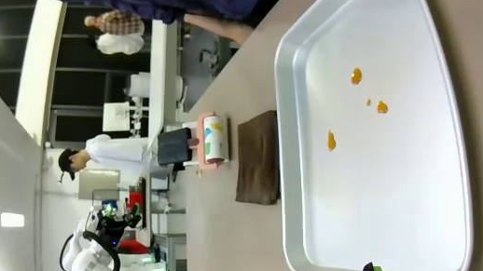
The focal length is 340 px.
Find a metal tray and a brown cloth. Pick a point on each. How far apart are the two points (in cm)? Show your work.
Metal tray: pixel (383, 199), depth ≈ 31.8 cm
Brown cloth: pixel (258, 182), depth ≈ 59.4 cm
Offset across the image ≈ 8.9 cm
Depth offset = 59.4 - 31.8 = 27.6 cm
Total distance = sqrt(offset across the image^2 + depth offset^2) = sqrt(8.9^2 + 27.6^2) = 29.0 cm
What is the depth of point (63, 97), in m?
5.782
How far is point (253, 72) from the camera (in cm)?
65.4
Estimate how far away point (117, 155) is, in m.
2.353
